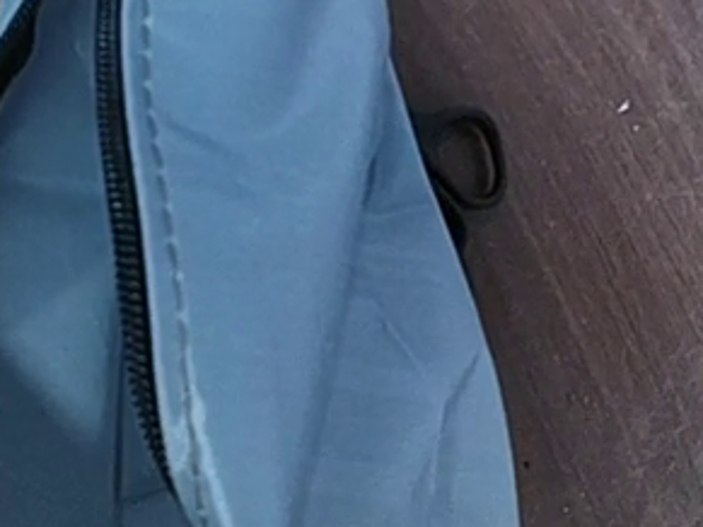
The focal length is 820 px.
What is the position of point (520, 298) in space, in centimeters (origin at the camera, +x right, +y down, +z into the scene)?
(5.2, 1.1, 24.9)

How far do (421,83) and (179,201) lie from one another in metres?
0.17

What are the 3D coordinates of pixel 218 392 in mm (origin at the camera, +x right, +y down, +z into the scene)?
(-13, 12, 77)

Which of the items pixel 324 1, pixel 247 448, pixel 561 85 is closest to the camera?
pixel 247 448

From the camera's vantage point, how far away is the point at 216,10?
8.7 centimetres

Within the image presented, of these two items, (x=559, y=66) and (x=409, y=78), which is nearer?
(x=409, y=78)

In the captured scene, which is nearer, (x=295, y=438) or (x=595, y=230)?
(x=295, y=438)

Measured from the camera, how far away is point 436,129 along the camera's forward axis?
23.5cm

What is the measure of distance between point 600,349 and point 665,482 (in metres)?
0.06

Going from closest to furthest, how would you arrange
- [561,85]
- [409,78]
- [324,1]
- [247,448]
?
[247,448] < [324,1] < [409,78] < [561,85]

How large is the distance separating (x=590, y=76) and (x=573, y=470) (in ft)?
0.42

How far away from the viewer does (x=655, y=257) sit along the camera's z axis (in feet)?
0.90

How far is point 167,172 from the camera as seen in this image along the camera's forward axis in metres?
0.08

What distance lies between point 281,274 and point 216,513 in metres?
0.03

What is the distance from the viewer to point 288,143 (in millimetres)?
90

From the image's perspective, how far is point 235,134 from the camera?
0.09 metres

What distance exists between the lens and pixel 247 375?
0.263ft

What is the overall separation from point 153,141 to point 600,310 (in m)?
0.21

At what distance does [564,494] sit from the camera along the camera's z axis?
257mm

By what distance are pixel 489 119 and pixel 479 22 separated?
3.1 centimetres

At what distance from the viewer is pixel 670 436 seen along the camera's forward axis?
0.28 meters

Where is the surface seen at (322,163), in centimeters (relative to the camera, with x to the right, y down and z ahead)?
(-0.3, -1.2, 9.4)

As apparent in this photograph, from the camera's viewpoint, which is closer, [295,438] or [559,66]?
[295,438]
